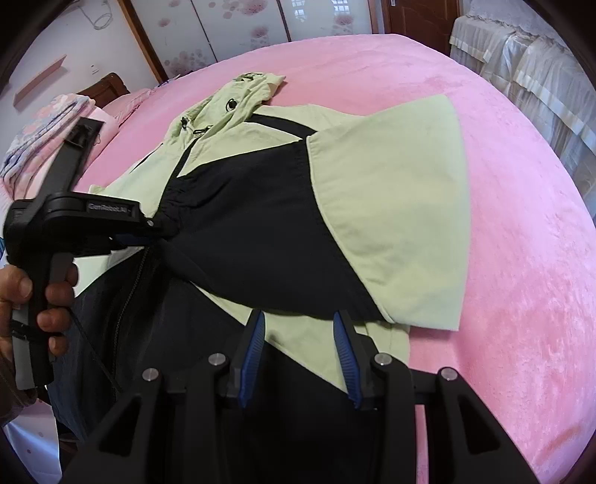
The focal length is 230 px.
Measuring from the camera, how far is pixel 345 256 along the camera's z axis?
0.481 ft

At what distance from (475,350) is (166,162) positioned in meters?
0.438

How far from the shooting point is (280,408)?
11.6 centimetres

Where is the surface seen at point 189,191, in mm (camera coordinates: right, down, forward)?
(-124, -74, 230)

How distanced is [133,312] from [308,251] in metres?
0.182

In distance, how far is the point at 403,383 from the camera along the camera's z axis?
63 millimetres

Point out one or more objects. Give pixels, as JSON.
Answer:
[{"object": "pink bed", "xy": [522, 261]}]

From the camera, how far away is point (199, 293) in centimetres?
17.2

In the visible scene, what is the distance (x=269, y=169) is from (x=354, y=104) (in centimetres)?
18.9

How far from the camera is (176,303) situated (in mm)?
172

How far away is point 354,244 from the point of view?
0.497 feet

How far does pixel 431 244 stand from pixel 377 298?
0.053 meters

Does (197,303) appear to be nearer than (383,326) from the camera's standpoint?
No

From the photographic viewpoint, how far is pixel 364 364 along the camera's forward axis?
0.252ft

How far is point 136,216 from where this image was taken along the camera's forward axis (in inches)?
5.71

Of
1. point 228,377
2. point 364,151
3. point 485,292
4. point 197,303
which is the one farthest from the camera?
point 364,151

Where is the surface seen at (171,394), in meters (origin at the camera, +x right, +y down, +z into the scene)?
(-0.046, 0.050, 0.062)

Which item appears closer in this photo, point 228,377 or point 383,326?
point 228,377
